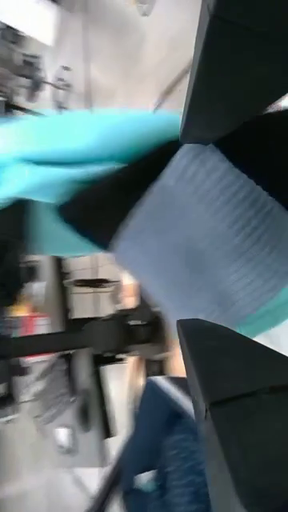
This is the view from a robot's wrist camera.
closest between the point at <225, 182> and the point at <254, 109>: point at <254, 109>
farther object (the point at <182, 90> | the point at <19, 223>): point at <182, 90>
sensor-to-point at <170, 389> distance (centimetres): 42
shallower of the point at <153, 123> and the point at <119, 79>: point at <153, 123>
